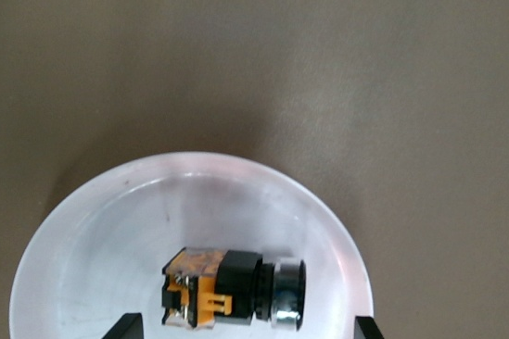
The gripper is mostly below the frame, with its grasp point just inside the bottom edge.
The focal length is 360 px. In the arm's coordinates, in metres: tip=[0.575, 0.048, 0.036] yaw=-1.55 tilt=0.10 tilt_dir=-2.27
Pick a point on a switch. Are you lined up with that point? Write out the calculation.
Switch: at (227, 291)
Spot straight below the gripper: (251, 319)
Offset right in the image ≈ -0.011 m
Offset up in the image ≈ 0.015 m
Image right, in the arm's axes = (cos(yaw), sin(yaw)) = (cos(-1.55), sin(-1.55)) = (0.021, -1.000)
Image up, in the arm's axes = (-sin(yaw), cos(yaw)) = (1.000, 0.021)
Move = offset right × image right + offset up × image up = -0.011 × (0.021, -1.000) + 0.015 × (1.000, 0.021) = (0.015, 0.011) m
Goal = tip + move = (0.575, 0.048) + (0.015, 0.011) = (0.590, 0.059) m
Distance to move = √(0.015² + 0.011²) = 0.019 m
Lined up (within 0.02 m)? 0.019 < 0.02, so yes
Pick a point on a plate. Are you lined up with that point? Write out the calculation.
Plate: at (106, 238)
Spot straight below the gripper: (251, 319)
Offset right in the image ≈ -0.074 m
Offset up in the image ≈ 0.034 m
Image right, in the arm's axes = (cos(yaw), sin(yaw)) = (cos(-1.55), sin(-1.55)) = (0.021, -1.000)
Image up, in the arm's axes = (-sin(yaw), cos(yaw)) = (1.000, 0.021)
Move = offset right × image right + offset up × image up = -0.074 × (0.021, -1.000) + 0.034 × (1.000, 0.021) = (0.032, 0.075) m
Goal = tip + move = (0.575, 0.048) + (0.032, 0.075) = (0.607, 0.123) m
Distance to move = √(0.032² + 0.075²) = 0.082 m
Lined up (within 0.02 m)? 0.082 ≥ 0.02, so no
